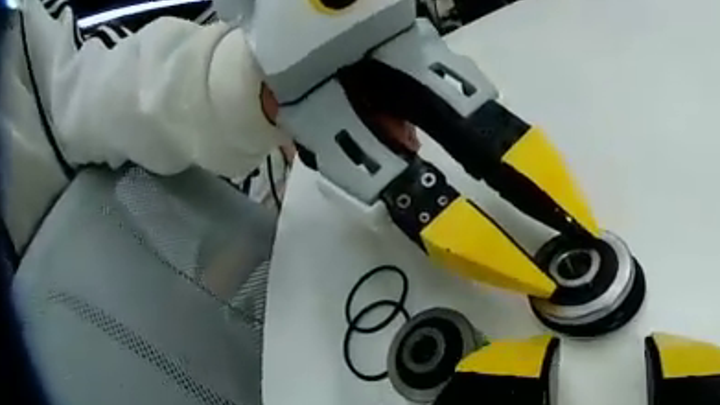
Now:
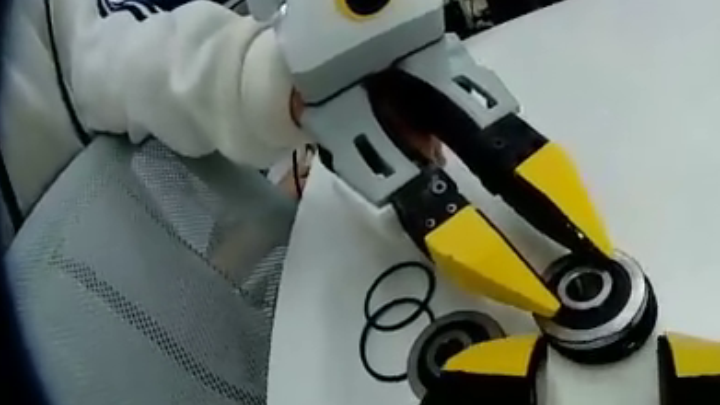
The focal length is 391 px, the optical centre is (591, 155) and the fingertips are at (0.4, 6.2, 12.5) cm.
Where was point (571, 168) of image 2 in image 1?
[554, 152]
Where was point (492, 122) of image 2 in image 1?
[473, 110]
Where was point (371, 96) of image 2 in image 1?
[347, 91]
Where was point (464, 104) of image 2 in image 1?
[444, 92]
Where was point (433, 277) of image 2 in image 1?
[406, 278]
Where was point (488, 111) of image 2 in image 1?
[468, 99]
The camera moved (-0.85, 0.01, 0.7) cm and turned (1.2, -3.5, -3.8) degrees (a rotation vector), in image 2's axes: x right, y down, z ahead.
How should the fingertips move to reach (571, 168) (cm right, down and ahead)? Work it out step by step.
Same point in image 1: (554, 152)
Lens distortion: too large to triangulate
Depth by eye: about 14.9 cm
Right of the camera = (x - centre x) * depth / focal length = (571 - 591) * 14.9 / 391 = -0.8 cm
Down from the camera = (y - centre y) * depth / focal length = (168 - 155) * 14.9 / 391 = 0.5 cm
From the fingertips = (right, down, depth) - fingertips = (-0.8, 0.5, 14.9) - (0.4, 6.2, 12.5) = (-1.2, -5.7, 2.4) cm
Would the fingertips close on that exact spot? no
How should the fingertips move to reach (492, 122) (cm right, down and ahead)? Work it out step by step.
Same point in image 1: (473, 110)
Lens distortion: too large to triangulate
Depth by eye: about 14.9 cm
Right of the camera = (x - centre x) * depth / focal length = (492 - 591) * 14.9 / 391 = -3.8 cm
Down from the camera = (y - centre y) * depth / focal length = (122 - 155) * 14.9 / 391 = -1.3 cm
From the fingertips = (right, down, depth) - fingertips = (-3.8, -1.3, 14.9) - (0.4, 6.2, 12.5) = (-4.2, -7.5, 2.4) cm
Would the fingertips close on that exact spot? no
